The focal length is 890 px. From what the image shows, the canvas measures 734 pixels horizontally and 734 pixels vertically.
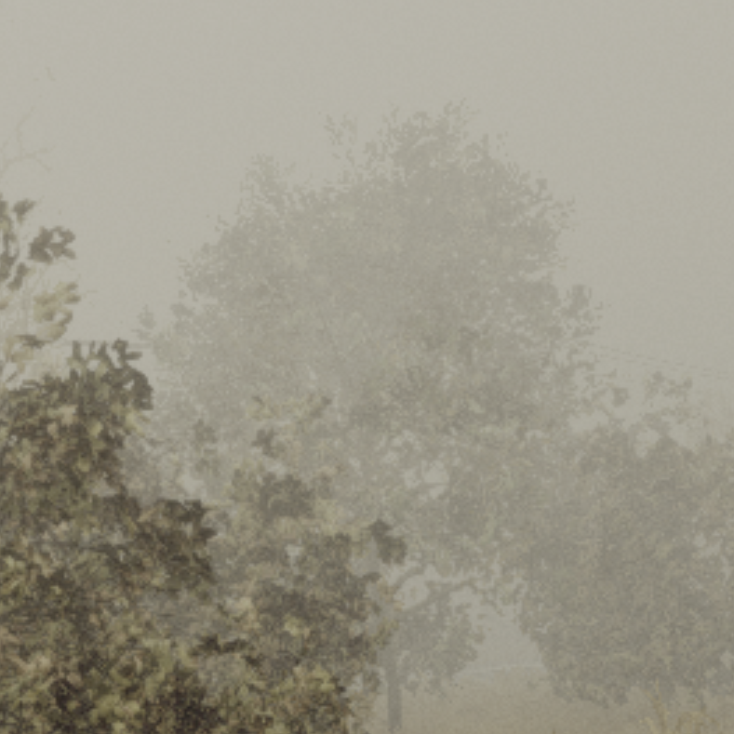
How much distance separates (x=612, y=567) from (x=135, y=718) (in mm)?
15099

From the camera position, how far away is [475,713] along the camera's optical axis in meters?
23.0

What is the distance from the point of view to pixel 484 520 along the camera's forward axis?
754 inches

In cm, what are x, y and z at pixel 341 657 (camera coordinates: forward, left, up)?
(1130, 39, -359)

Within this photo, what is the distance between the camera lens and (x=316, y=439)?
702 inches

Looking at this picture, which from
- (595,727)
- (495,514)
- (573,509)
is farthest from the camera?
(573,509)

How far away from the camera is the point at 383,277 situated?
2092 cm

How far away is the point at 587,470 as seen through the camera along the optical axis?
20.2 metres

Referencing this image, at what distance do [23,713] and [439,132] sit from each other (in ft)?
55.7

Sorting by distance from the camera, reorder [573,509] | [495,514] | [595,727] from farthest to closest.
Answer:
[573,509]
[595,727]
[495,514]

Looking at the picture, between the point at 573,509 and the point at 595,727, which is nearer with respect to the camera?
the point at 595,727

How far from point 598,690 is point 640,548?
10.8 ft

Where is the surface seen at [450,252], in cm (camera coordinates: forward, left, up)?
(2058, -175, 260)

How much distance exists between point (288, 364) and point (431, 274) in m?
4.54

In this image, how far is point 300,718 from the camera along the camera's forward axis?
23.0 ft

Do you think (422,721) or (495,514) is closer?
(495,514)

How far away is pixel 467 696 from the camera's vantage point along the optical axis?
2869cm

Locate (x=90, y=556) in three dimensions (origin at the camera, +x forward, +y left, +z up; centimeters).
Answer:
(744, 239, -162)

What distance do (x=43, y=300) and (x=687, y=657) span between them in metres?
17.2

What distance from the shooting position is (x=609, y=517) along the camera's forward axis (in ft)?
67.4

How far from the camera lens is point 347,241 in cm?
1965
